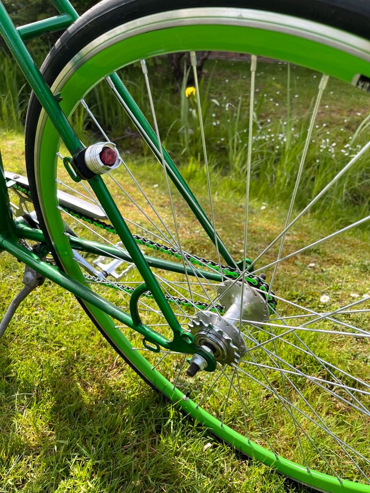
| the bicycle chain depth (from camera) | 40.3 inches. |
